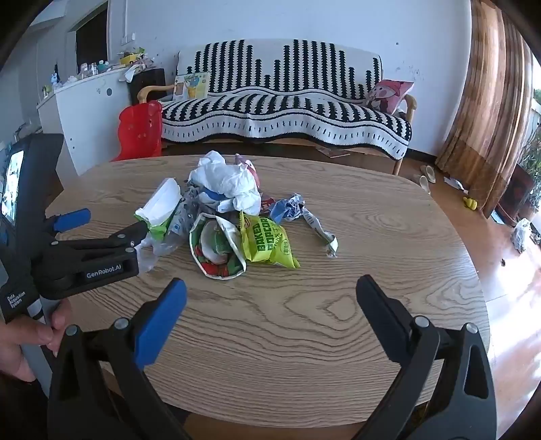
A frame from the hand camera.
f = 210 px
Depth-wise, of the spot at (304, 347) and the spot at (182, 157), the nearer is the spot at (304, 347).
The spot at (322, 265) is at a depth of 27.8 cm.
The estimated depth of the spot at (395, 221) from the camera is 34.9 cm.
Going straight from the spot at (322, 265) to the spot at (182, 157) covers 47.4 cm.
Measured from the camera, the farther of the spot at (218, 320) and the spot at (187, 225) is the spot at (187, 225).
